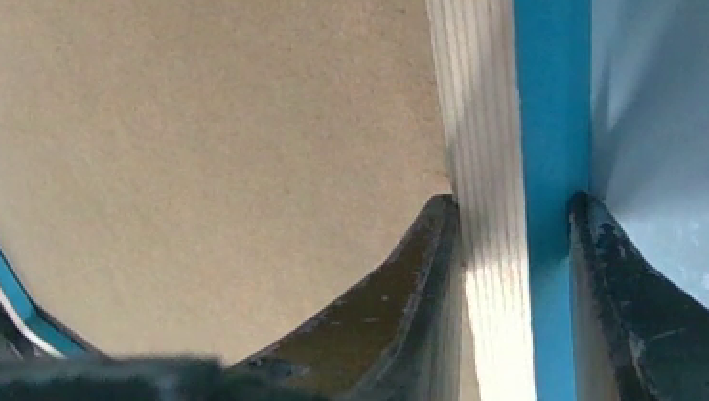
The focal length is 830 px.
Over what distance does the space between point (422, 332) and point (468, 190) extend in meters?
0.051

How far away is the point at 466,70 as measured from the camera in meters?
0.121

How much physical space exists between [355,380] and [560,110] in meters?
0.061

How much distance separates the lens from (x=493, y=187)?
130mm

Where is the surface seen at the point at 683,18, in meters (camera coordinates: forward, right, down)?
(0.109, 0.046, -0.026)

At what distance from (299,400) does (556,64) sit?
82mm

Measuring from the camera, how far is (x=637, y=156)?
12.5 centimetres

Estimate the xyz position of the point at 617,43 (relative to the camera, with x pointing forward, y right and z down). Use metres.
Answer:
(0.115, 0.038, -0.023)

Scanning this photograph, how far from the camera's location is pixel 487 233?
0.457 ft

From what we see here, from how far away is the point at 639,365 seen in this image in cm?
7.2

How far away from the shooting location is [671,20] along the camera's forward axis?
0.110 meters

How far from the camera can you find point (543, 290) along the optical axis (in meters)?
0.141

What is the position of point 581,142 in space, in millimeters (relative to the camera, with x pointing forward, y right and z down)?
(124, 35, -9)

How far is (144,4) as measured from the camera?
18.1 centimetres

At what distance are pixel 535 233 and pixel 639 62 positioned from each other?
3.3 cm

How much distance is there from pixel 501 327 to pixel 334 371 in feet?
0.268

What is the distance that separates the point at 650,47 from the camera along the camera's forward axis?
0.374 feet
